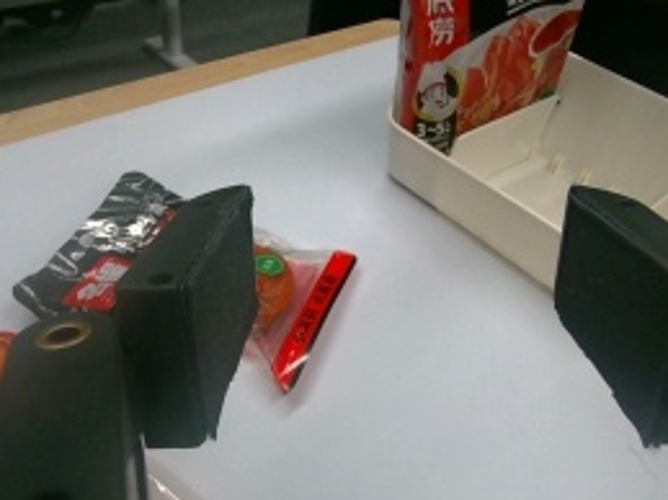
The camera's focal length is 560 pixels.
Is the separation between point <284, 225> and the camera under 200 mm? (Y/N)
N
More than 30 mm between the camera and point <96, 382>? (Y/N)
Y
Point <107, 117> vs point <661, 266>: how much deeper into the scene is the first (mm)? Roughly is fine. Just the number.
372
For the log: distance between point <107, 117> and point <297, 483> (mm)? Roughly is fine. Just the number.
329
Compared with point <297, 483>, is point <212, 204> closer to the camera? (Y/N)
Y
